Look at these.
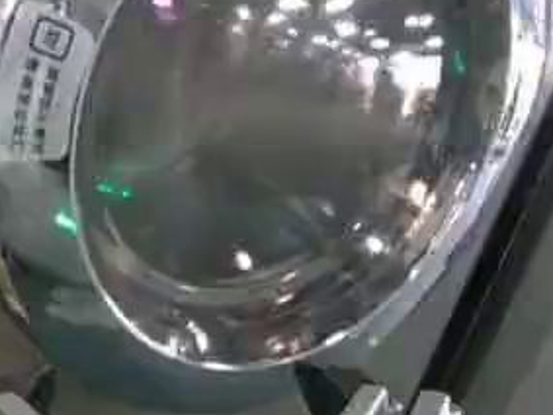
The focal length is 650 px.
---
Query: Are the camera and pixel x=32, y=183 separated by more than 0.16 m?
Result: yes
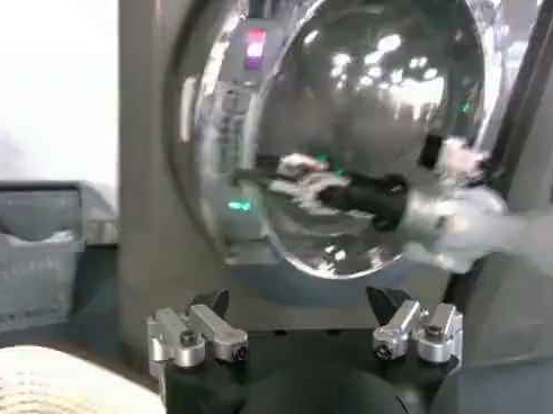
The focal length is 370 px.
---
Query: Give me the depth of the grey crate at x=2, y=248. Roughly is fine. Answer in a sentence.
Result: The depth is 0.68 m.
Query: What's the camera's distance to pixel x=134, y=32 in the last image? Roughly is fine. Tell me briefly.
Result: Roughly 0.43 m.
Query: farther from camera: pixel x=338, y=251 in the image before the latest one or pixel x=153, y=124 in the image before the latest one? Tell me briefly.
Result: Farther: pixel x=338, y=251 in the image before the latest one
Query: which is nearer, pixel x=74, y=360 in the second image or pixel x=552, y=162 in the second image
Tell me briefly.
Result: Closer: pixel x=74, y=360 in the second image
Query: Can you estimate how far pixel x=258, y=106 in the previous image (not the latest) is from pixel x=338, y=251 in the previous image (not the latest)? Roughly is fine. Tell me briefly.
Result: Just about 0.17 m.
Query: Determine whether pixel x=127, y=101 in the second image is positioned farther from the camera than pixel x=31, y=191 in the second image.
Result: no
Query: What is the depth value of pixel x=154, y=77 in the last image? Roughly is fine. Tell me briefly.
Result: Somewhere near 0.45 m.
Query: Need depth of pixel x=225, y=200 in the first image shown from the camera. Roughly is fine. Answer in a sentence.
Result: I'd estimate 0.56 m.
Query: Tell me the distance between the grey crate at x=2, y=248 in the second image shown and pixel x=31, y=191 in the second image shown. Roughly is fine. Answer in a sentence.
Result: I get 0.39 m.
